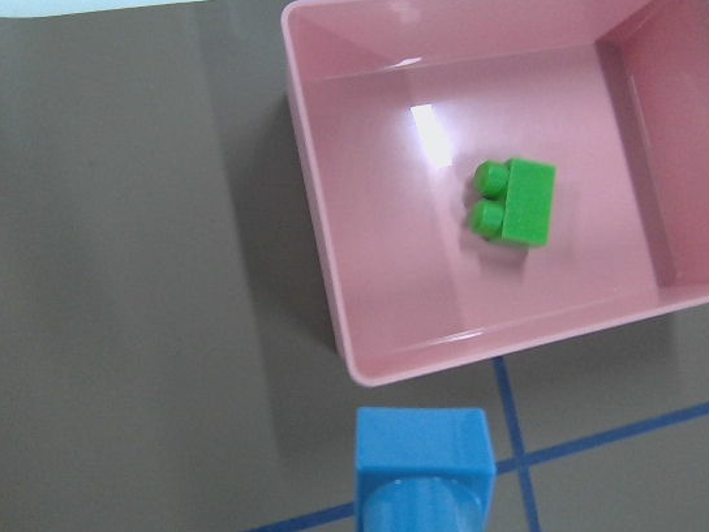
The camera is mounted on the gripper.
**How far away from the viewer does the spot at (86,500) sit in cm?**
About 42.1 cm.

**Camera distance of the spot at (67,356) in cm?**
About 43.1 cm.

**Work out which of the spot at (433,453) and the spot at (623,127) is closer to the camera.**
The spot at (433,453).

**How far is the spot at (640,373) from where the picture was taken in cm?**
About 50.2 cm.

